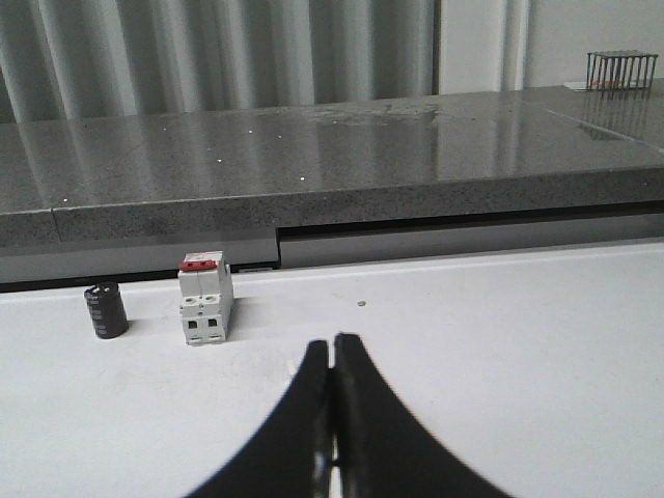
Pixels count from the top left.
The distance from the camera to pixel (363,53) is 1.02 m.
Measured from the camera, the farther of pixel (218,92) and pixel (527,460) is pixel (218,92).
The camera sees pixel (604,269) at a depth of 0.56 m.
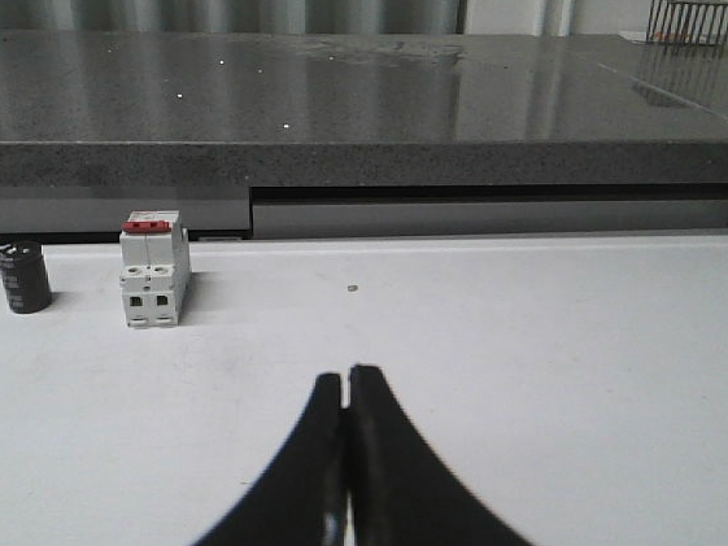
The distance from the camera to pixel (431,136) is 0.55 m.
Measured from the camera, the farther of pixel (628,295) and pixel (278,471) is pixel (628,295).
The camera sees pixel (610,393) at a depth of 0.42 m.
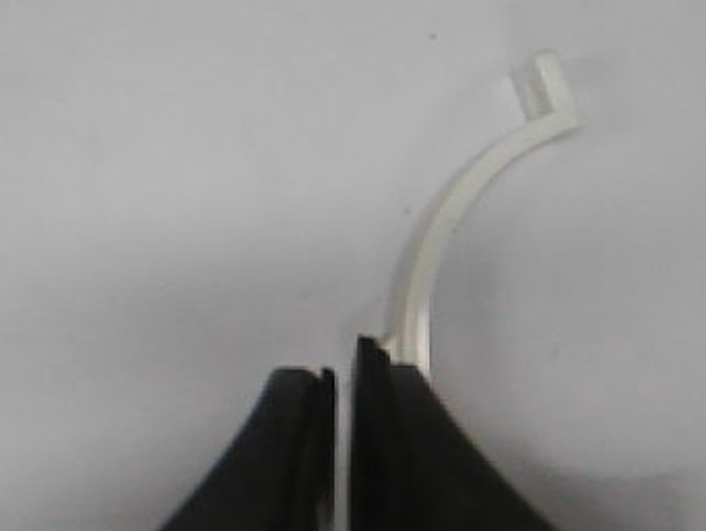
The distance from the camera to pixel (234,240) is 0.25 m.
The camera sees pixel (459,114) at a depth of 0.27 m.
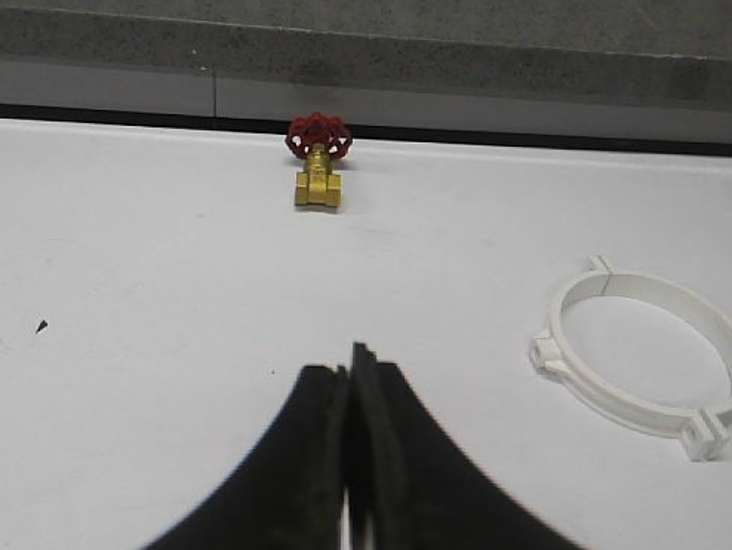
The distance from the camera to pixel (320,52) is 0.57 m.
The camera sees pixel (260,412) at a depth of 0.41 m.
